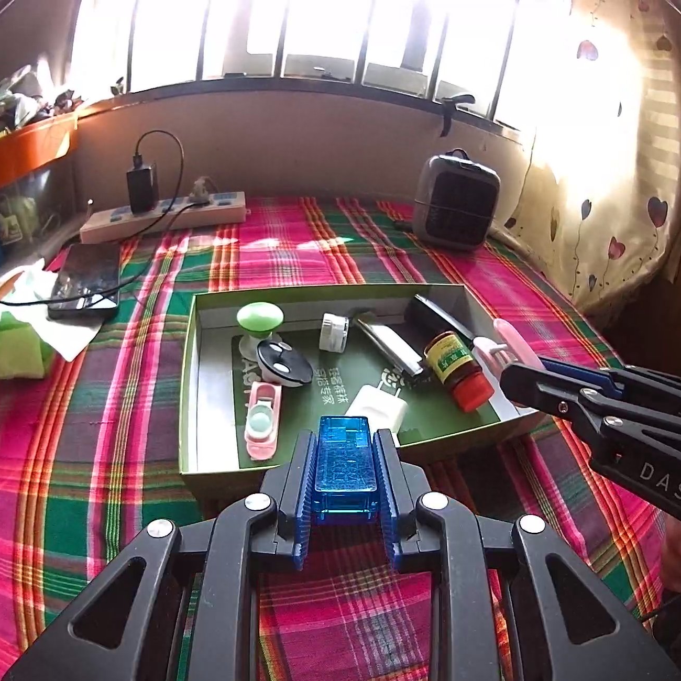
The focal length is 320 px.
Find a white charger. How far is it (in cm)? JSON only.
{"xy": [376, 409], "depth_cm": 19.1}
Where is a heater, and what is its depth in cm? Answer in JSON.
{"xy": [455, 207], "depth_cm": 39.2}
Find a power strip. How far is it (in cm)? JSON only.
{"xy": [164, 218], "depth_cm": 36.5}
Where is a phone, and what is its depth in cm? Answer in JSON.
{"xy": [86, 283], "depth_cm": 24.5}
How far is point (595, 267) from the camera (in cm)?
48.7
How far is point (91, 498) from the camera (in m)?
0.14
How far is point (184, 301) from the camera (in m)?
0.27
